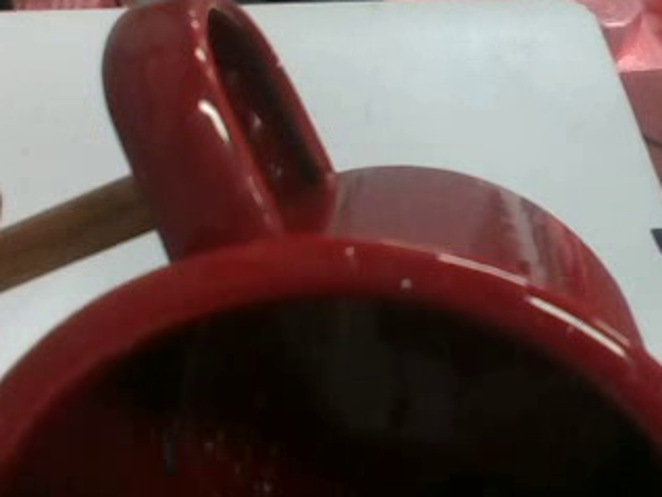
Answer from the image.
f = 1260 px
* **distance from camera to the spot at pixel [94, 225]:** 19 centimeters
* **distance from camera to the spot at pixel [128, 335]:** 13 centimeters
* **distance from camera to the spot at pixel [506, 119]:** 66 centimeters
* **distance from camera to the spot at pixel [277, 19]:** 71 centimeters
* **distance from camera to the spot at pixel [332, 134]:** 64 centimeters
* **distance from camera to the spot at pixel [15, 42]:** 70 centimeters
